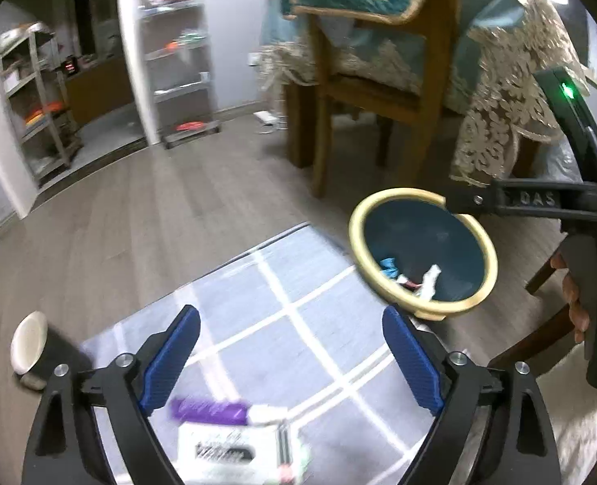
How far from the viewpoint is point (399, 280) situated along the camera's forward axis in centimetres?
51.3

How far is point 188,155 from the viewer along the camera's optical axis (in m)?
1.130

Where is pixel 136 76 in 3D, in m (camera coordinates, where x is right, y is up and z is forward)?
(-0.897, 0.933, 0.960)

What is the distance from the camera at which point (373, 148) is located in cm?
113.8

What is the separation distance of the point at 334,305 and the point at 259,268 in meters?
0.123

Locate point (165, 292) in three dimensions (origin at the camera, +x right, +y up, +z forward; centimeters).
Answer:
(-35.7, -13.6, 60.1)

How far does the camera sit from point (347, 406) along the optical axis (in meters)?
0.235

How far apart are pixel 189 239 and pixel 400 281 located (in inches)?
24.06

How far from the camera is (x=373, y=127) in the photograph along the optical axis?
1.340 metres

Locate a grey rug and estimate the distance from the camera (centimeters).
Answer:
(278, 301), 33.1 centimeters

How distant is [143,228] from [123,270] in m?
0.192

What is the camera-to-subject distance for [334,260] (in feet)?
1.228

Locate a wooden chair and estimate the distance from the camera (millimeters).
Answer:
[360,97], 516 millimeters

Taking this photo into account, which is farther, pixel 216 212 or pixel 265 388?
pixel 216 212

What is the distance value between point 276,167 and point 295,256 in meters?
0.718

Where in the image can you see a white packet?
[241,457]

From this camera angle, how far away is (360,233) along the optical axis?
0.370 meters

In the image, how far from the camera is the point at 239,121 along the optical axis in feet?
4.655

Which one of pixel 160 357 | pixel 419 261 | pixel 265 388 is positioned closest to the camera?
pixel 160 357

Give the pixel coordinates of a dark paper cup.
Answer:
(37, 348)

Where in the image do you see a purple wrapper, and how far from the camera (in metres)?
(213, 410), 0.210 metres

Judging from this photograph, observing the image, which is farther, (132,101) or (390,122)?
(132,101)
